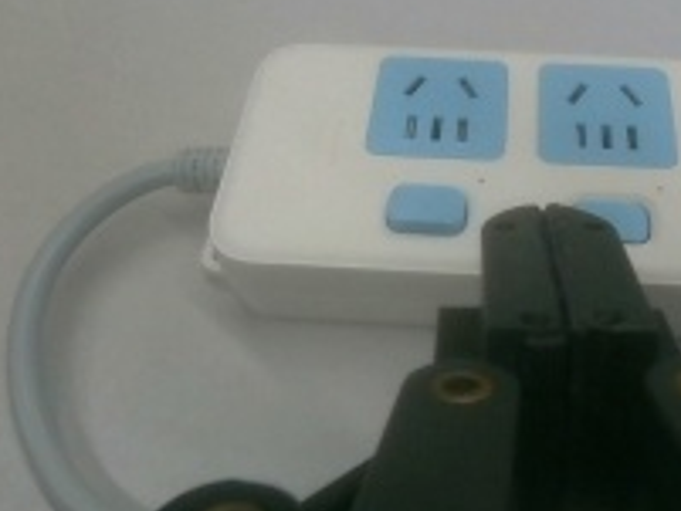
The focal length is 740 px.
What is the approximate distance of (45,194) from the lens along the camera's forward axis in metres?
0.226

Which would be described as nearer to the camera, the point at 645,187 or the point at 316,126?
the point at 645,187

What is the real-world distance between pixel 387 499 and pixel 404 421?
0.011 m

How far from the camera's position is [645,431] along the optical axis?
2.76 inches

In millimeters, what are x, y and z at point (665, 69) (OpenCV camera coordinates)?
(86, -50, 183)

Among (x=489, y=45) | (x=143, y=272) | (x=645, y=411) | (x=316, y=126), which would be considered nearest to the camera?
(x=645, y=411)

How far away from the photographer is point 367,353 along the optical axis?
186mm

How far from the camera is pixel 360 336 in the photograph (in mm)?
189

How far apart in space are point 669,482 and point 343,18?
0.214 m

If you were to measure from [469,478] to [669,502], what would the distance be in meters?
0.021

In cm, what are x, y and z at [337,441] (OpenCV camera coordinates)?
(0.0, 4.3, 17.6)

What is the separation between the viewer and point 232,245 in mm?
172

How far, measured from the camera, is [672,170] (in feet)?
0.541

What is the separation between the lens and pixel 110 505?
0.175 metres

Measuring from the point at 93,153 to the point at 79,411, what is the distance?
0.080 metres

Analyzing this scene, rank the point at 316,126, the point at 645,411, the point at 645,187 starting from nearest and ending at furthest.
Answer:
the point at 645,411, the point at 645,187, the point at 316,126

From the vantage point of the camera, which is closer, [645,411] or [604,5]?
[645,411]

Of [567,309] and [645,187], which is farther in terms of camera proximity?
[645,187]

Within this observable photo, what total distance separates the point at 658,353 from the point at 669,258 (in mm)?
86

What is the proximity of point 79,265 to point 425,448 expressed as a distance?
16.5cm

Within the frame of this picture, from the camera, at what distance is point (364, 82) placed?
0.193m

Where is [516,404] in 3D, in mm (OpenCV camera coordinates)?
(17, 14, 69)

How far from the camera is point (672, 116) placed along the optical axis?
173 mm
